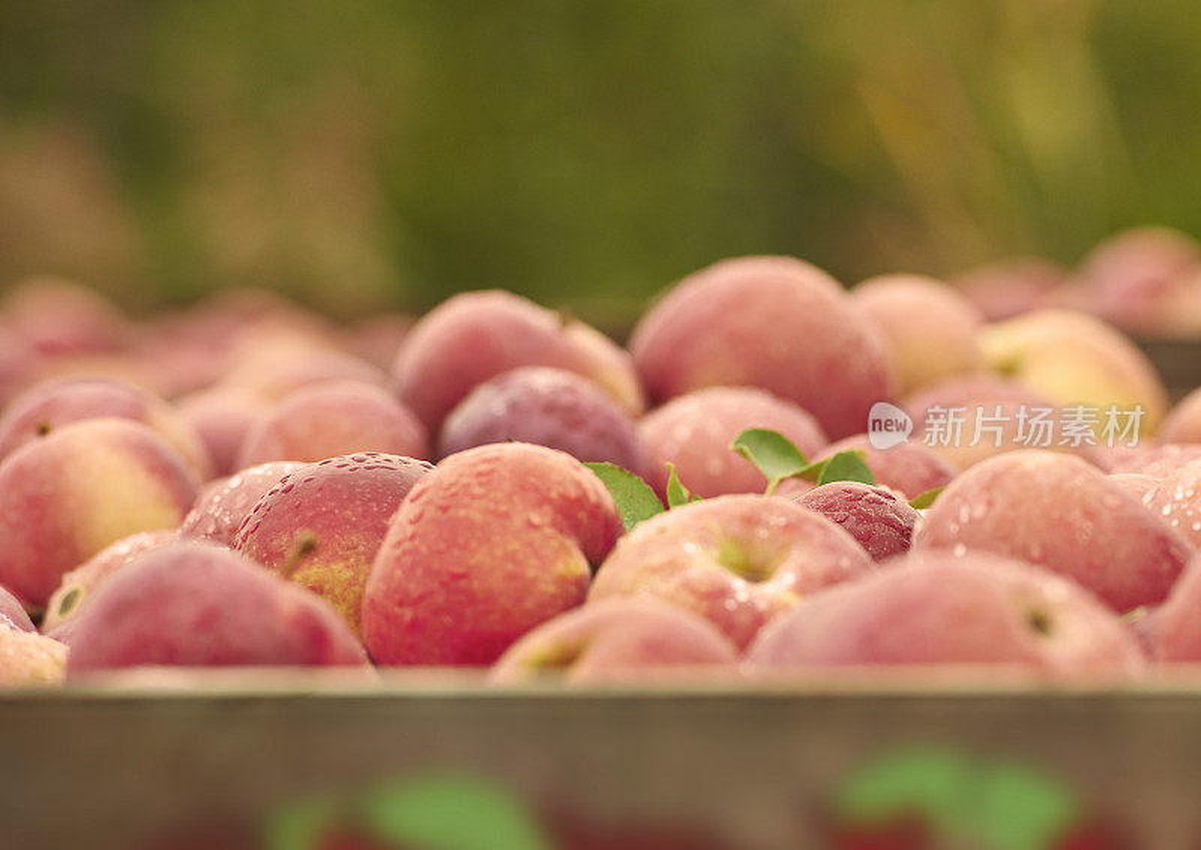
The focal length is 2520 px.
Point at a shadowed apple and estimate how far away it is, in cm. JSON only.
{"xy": [206, 617], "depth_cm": 63.9}
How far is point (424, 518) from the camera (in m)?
0.720
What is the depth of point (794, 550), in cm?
69.4
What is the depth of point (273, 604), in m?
0.649
